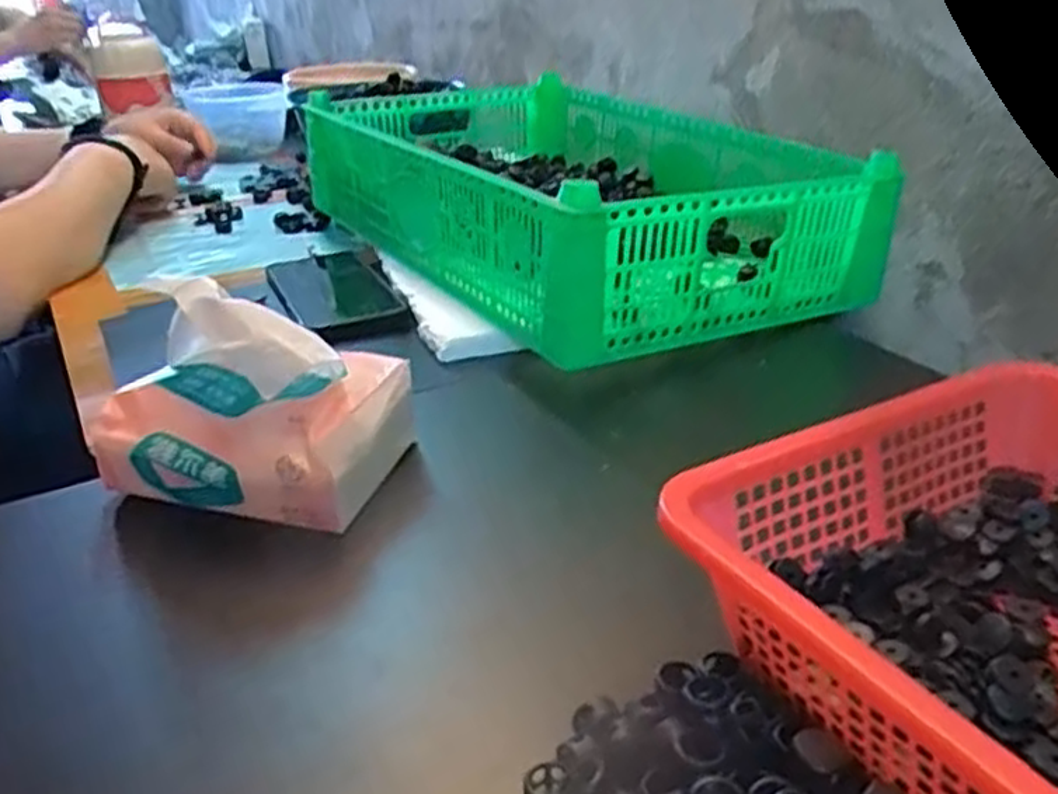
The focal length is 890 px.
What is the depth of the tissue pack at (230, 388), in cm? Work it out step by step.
Edges: (107, 394), (366, 504)
True size ≈ 14.2 cm
Apparent size = √((366 - 107)² + (504 - 394)²) = 281 px
Distance from the camera = focal length × true size / apparent size = 890 × 14.2 / 281 = 45.0 cm
